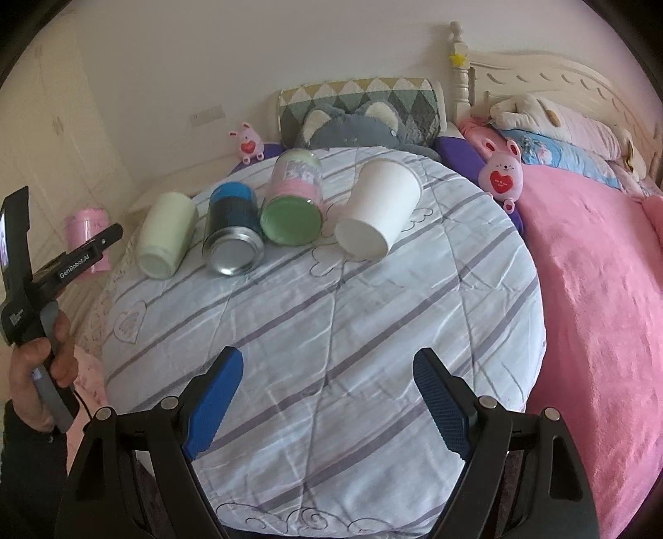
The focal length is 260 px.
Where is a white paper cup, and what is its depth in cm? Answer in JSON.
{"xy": [377, 208], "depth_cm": 21.2}
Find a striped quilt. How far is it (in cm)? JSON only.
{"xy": [352, 332], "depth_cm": 19.5}
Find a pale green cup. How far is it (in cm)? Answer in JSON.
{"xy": [166, 236], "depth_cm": 26.6}
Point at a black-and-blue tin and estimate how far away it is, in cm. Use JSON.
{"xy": [233, 236], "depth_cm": 22.8}
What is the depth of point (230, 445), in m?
0.149
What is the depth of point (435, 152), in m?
0.731
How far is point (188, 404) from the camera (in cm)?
7.0
